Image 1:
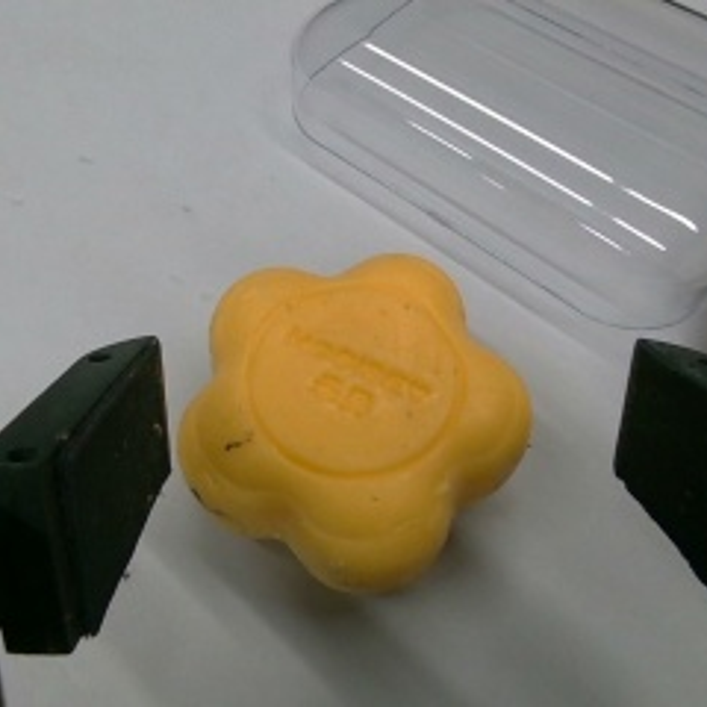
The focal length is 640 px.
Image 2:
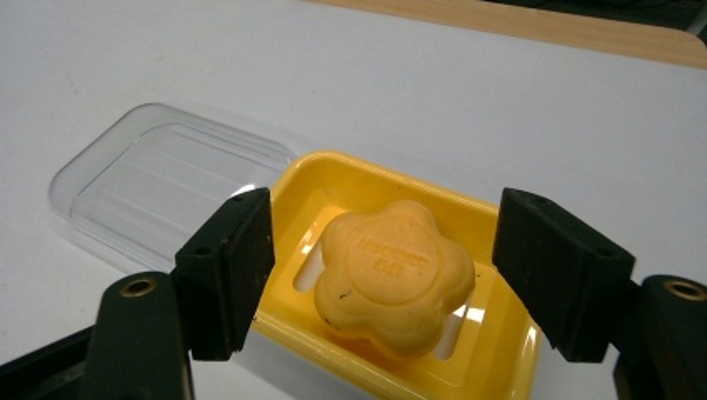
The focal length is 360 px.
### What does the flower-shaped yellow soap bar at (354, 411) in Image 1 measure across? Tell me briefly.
roughly 60 millimeters

